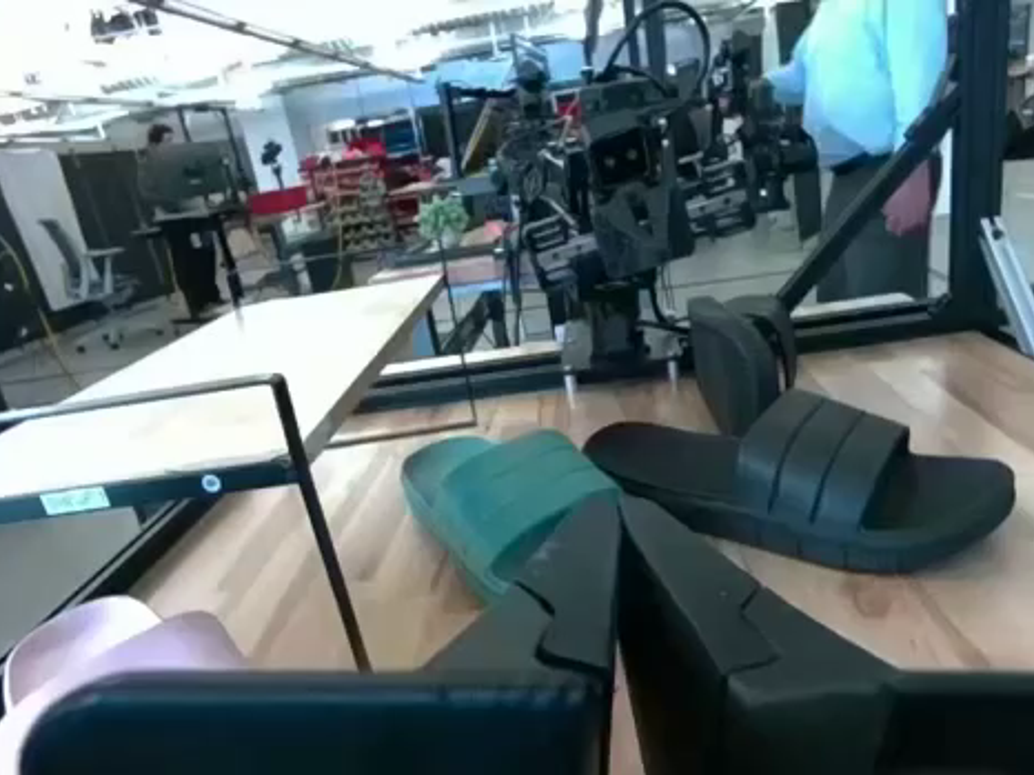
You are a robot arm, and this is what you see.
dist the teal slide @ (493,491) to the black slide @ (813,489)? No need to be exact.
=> 182 mm.
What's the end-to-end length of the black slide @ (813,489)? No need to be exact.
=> 268 mm.
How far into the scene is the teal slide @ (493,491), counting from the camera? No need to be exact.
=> 423 mm.
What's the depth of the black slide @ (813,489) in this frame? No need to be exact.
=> 403 mm.
